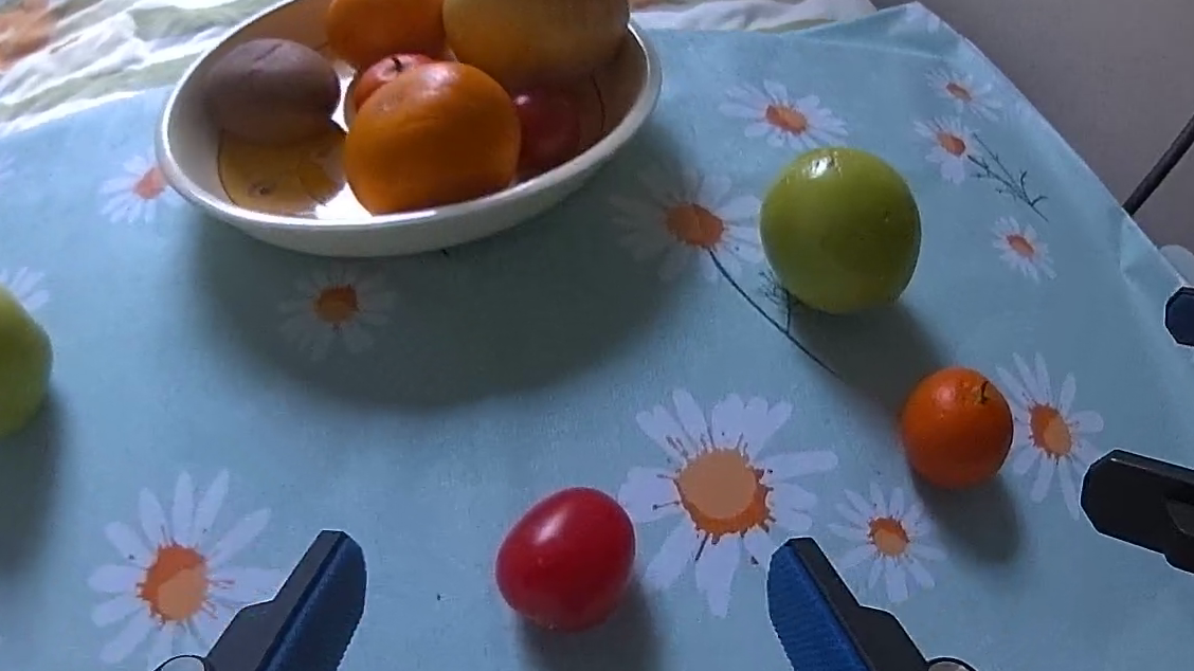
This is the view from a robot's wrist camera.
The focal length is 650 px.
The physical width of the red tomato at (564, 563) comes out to 2.8 cm.
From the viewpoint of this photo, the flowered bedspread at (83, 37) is 65.0 cm away.
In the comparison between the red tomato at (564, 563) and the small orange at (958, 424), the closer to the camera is the red tomato.
